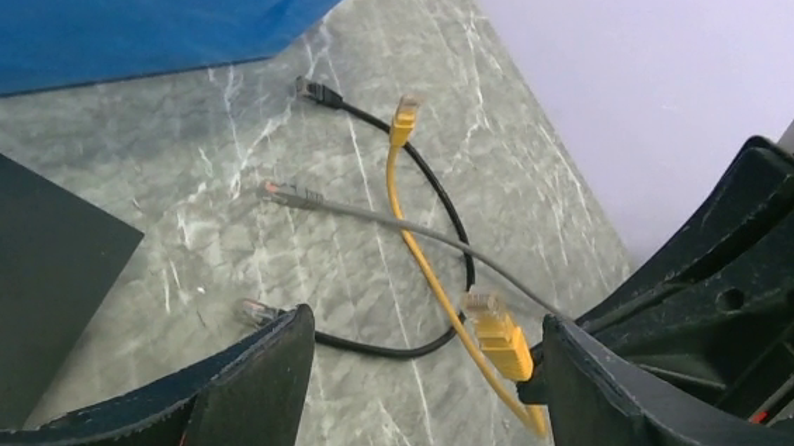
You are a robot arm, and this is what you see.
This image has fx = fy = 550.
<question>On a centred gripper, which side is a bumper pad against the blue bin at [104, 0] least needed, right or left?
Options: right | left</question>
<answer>right</answer>
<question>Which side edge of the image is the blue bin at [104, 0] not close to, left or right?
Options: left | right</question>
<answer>right</answer>
